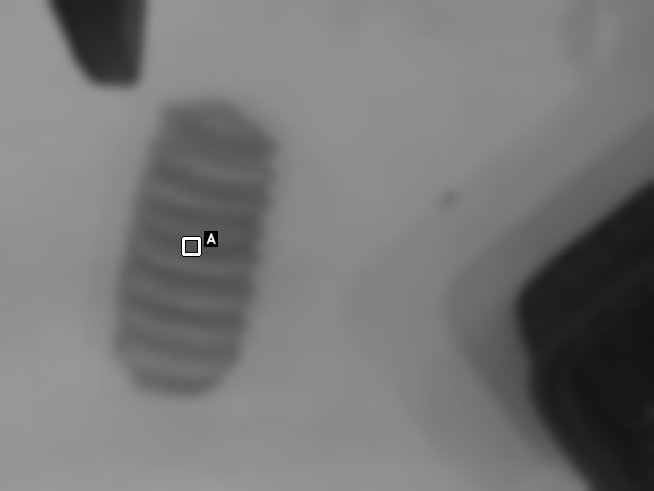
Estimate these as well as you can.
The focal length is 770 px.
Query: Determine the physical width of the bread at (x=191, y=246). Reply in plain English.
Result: Around 6.1 centimeters across.
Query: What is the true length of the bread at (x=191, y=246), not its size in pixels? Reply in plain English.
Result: It's 14.8 centimeters long.
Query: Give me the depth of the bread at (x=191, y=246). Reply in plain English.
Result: Approximately 35.6 centimeters.
